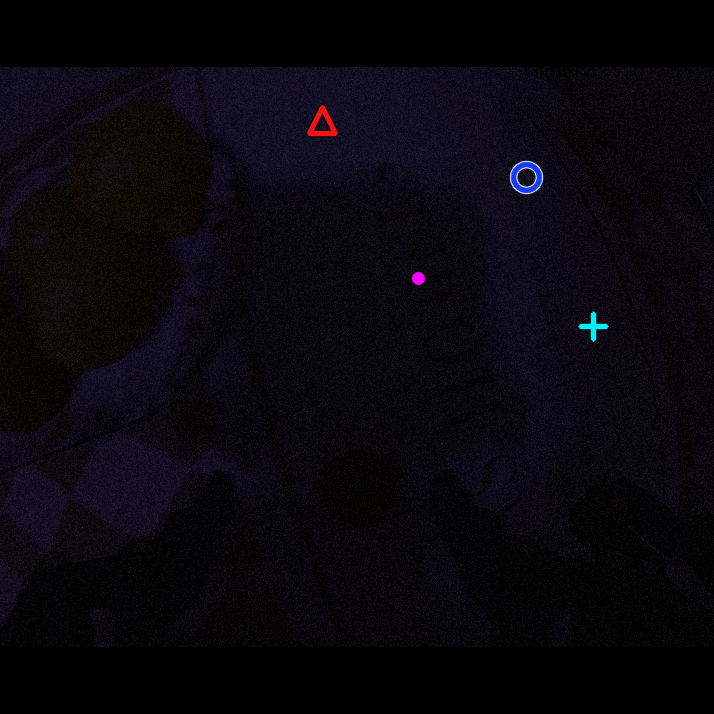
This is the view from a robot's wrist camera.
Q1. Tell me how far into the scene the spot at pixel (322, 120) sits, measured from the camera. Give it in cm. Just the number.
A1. 16.9

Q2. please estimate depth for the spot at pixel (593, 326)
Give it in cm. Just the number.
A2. 16.1

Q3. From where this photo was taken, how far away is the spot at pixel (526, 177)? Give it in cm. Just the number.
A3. 17.4

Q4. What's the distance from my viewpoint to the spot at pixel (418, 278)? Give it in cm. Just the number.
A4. 15.6

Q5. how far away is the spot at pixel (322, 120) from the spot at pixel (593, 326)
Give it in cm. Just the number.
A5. 19.6

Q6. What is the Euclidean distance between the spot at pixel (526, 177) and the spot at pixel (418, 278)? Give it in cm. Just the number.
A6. 11.1

